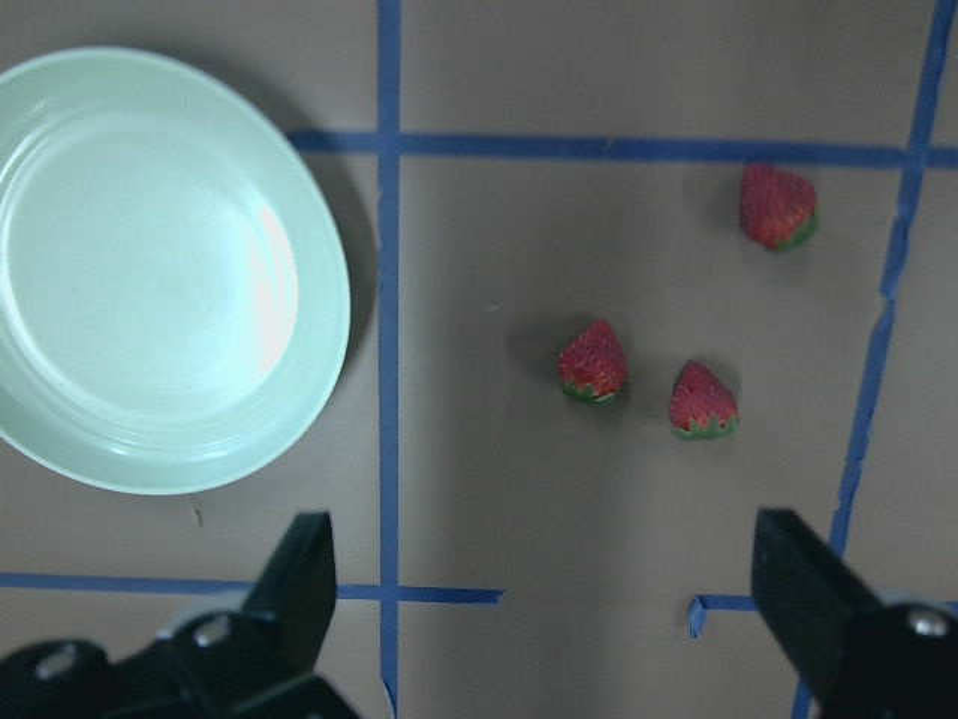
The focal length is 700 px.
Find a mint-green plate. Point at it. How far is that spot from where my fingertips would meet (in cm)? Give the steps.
Where the fingertips would meet: pixel (541, 527), depth ≈ 15.9 cm
Mint-green plate: pixel (174, 285), depth ≈ 33.0 cm
Ahead = object depth - fingertip depth = 33.0 - 15.9 = 17.1 cm
Right of the fingertips ≈ -16.1 cm
Down from the fingertips ≈ -7.2 cm
Straight-line distance = √(ahead² + right² + down²) = √(17.1² + (-16.1)² + (-7.2)²) = 24.6 cm
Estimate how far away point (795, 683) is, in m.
0.40
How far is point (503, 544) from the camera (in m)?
0.38
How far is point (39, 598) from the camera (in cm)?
38.9
